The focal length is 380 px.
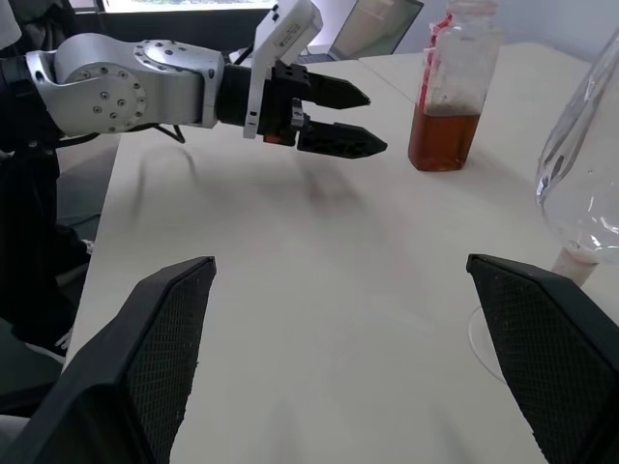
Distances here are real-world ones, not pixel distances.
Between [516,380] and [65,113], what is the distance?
12.70 inches

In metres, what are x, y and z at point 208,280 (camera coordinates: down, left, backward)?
(0.012, 0.024, -0.097)

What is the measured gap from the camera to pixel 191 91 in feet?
0.984

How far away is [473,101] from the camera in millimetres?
347

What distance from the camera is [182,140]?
1.409ft

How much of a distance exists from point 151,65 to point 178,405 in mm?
282

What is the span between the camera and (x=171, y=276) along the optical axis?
0.080m

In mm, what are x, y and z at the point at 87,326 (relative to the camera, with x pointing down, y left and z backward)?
(60, 141, -245)

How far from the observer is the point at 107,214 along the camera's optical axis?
1.089ft

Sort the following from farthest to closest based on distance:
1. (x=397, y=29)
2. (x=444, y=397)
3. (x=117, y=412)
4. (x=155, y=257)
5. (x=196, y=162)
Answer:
(x=397, y=29), (x=196, y=162), (x=155, y=257), (x=444, y=397), (x=117, y=412)

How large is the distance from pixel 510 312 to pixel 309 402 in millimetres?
145

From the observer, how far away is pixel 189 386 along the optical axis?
0.081 meters

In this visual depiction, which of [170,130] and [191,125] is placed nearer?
[191,125]

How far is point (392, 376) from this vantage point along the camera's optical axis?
213mm

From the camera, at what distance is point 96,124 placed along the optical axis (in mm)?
293

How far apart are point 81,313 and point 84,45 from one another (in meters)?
0.191

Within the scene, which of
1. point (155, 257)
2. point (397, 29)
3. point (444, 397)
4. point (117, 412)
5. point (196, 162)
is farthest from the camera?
point (397, 29)

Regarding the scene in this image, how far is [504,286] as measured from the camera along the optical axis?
0.284 ft

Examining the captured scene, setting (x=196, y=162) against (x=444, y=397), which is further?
(x=196, y=162)

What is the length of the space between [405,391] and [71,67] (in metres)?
0.306

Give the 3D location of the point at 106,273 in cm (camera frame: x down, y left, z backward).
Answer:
(2.9, 14.7, -28.2)

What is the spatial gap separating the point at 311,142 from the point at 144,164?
0.618 ft

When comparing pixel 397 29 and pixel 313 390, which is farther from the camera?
pixel 397 29
